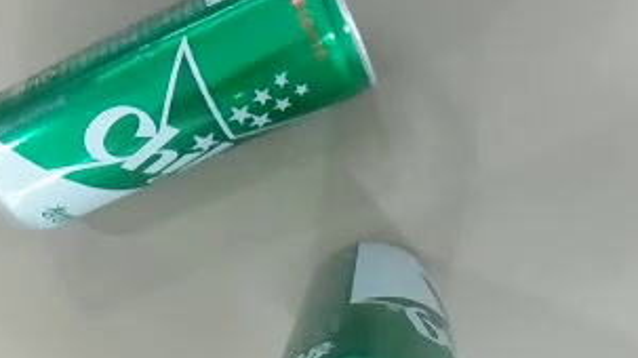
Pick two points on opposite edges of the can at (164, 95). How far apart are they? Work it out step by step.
True span: about 4.9 cm
Edges: (134, 26), (195, 163)
Span in the image = sqrt((195 - 134)^2 + (163 - 26)^2) = 150 px
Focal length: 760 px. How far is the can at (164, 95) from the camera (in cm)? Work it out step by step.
Depth = focal length * true span / span in the image = 760 * 4.9 / 150 = 24.8 cm
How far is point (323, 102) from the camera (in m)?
0.240
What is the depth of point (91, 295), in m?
0.295
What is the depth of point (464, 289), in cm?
27.8
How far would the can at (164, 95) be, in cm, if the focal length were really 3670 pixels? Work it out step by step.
Depth = focal length * true span / span in the image = 3670 * 4.9 / 150 = 119.9 cm
